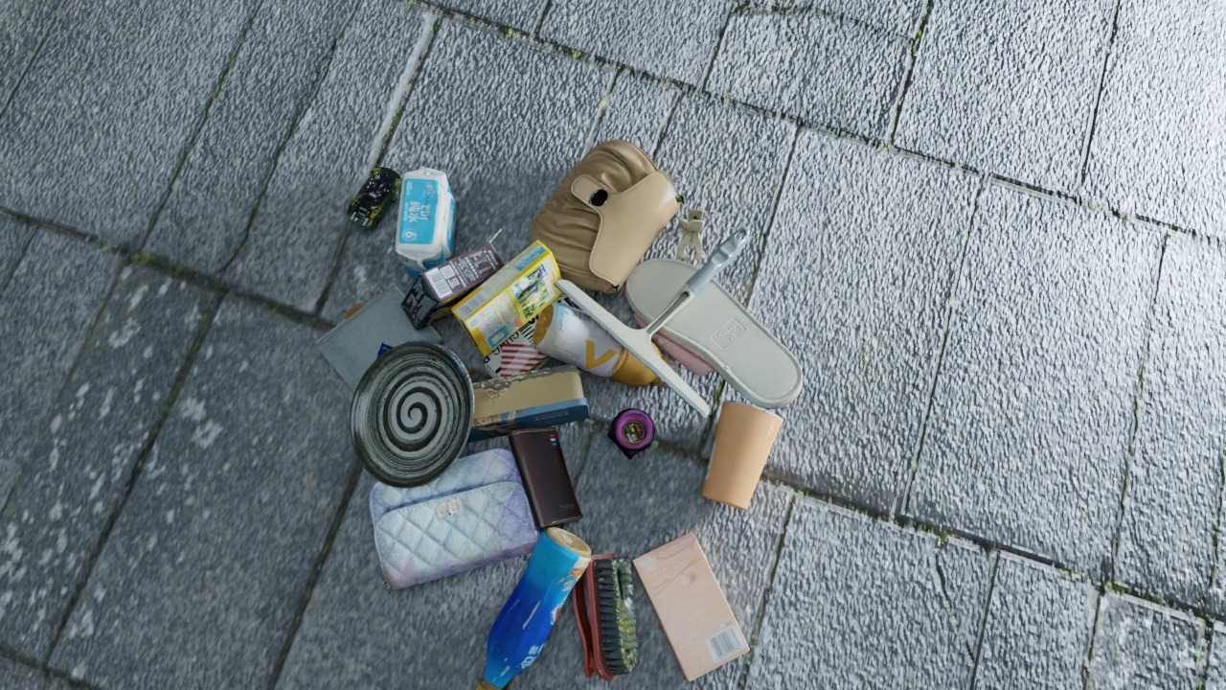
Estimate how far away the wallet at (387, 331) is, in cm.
114.1
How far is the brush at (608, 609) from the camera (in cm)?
105.3
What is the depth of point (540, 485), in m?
1.07
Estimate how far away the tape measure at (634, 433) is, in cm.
111.9
